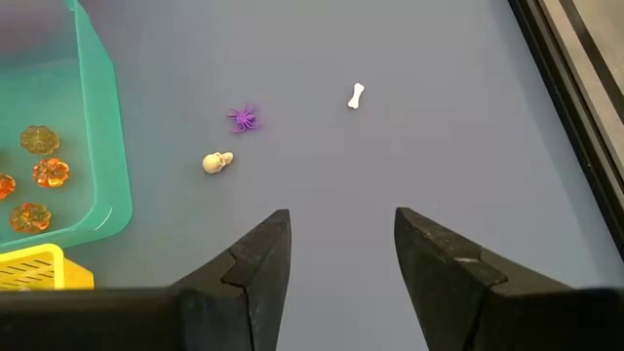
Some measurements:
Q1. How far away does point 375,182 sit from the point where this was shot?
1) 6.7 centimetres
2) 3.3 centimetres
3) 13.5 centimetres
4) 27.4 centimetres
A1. 4

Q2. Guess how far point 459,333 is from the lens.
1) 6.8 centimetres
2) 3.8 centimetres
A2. 1

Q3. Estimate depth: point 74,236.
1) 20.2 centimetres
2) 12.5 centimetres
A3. 1

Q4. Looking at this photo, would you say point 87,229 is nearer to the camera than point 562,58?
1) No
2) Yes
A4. 2

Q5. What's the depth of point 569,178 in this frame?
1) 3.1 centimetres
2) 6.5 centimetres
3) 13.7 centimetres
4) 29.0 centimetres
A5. 4

